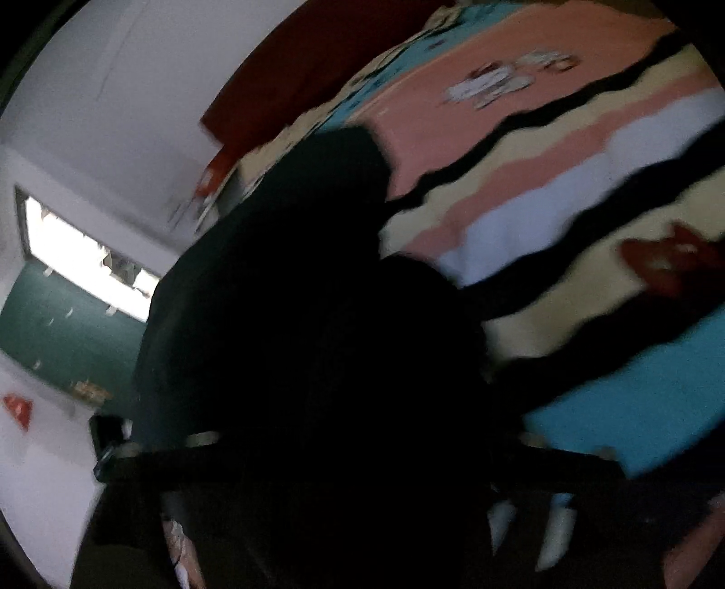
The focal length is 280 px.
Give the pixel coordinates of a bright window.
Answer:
(86, 254)

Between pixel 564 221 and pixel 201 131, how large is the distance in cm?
195.4

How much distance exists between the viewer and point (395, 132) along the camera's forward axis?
1.517 feet

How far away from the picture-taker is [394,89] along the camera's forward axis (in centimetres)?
61.1

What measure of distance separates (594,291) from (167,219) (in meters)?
1.684

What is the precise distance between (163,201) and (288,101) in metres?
0.877

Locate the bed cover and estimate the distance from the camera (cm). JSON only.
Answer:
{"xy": [567, 181], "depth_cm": 17.8}

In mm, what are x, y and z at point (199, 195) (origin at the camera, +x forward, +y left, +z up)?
(1382, 1040, 693)

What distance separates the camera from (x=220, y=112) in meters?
1.137

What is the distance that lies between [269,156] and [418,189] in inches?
49.31

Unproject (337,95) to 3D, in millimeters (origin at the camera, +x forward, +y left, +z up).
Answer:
(1053, 153, 1021)

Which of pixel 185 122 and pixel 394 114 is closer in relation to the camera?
pixel 394 114

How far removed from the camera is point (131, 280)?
2.333 metres

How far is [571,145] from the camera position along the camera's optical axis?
0.183m

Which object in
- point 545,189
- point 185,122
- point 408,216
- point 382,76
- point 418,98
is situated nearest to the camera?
point 545,189

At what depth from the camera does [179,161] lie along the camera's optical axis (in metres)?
1.327

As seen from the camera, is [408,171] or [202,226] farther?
[202,226]

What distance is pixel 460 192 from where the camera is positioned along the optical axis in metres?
0.266

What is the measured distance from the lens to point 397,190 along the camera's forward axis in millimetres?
357
